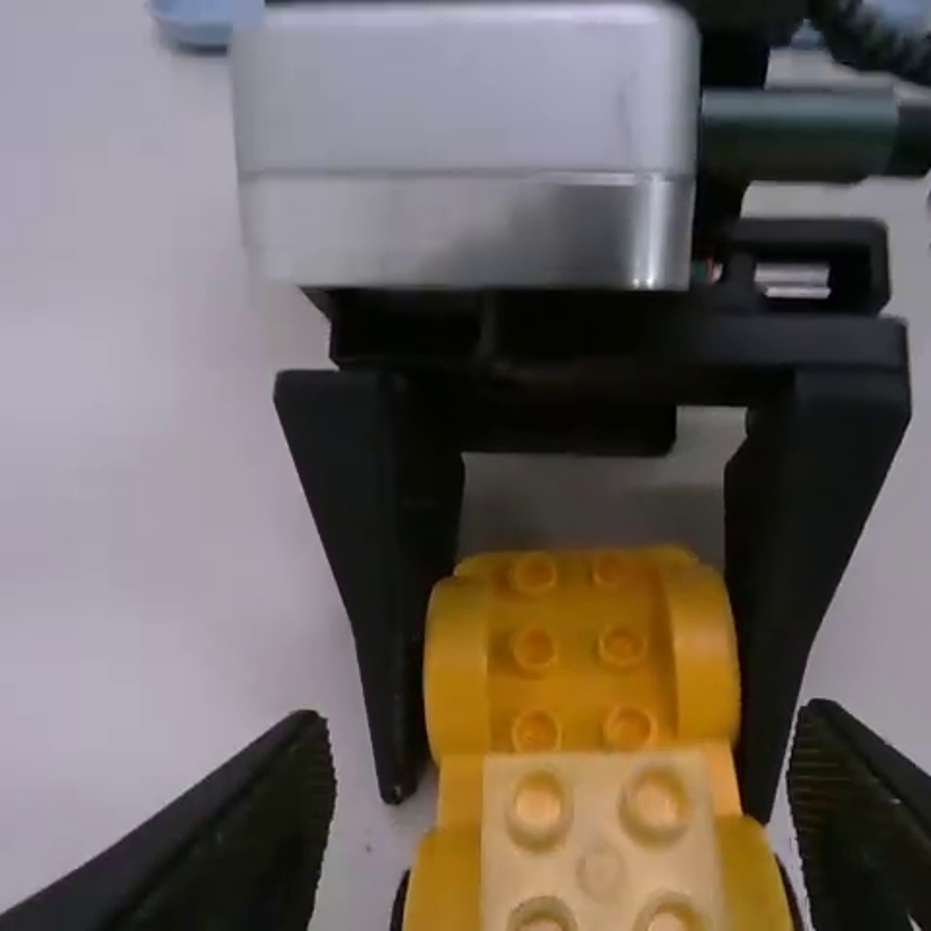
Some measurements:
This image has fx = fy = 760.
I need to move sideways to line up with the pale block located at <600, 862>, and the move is 5 mm right.
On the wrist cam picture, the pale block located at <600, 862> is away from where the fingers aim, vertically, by 18 mm down.
